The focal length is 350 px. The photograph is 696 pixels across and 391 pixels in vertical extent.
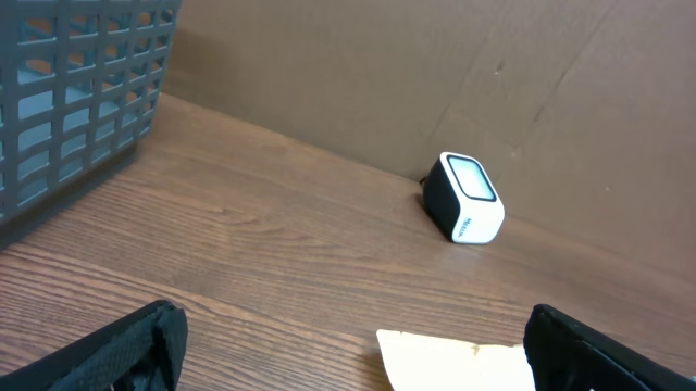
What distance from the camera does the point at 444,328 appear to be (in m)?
0.356

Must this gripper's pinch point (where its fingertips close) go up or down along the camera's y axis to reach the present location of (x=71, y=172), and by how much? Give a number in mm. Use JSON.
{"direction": "up", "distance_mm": 53}

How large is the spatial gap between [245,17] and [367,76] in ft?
0.692

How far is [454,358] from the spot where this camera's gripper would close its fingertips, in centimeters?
22.7

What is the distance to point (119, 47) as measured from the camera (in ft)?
0.898

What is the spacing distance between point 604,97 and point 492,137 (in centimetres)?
17.9

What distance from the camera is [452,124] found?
0.601 metres

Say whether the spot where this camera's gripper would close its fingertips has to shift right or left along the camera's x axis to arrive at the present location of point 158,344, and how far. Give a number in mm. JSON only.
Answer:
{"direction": "left", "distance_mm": 46}

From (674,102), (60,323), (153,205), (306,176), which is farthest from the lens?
(674,102)

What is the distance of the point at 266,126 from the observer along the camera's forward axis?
0.629 m

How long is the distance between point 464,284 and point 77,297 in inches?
15.20

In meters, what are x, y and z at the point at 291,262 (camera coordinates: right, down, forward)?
(-0.057, 0.067, 0.359)

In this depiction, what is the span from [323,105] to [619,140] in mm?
506

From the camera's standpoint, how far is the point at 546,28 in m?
0.522

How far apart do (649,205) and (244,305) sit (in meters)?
0.737

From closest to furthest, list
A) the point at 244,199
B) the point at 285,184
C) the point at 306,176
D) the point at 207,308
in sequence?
the point at 207,308 → the point at 244,199 → the point at 285,184 → the point at 306,176

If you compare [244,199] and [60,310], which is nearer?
[60,310]

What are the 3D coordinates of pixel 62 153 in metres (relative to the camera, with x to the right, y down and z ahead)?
(-0.215, -0.032, 0.263)

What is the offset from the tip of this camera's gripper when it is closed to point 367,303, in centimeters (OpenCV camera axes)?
(1.9, 7.2, 25.3)

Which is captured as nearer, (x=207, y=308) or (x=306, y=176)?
(x=207, y=308)

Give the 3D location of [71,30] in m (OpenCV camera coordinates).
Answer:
(-0.180, -0.108, 0.227)

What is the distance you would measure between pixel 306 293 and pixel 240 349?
8.2 cm

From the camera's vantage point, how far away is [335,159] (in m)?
0.605

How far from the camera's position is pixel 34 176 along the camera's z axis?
24.3 centimetres

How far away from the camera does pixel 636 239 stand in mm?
681

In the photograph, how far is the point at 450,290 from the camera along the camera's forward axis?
41.4 cm

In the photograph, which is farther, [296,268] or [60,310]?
[296,268]
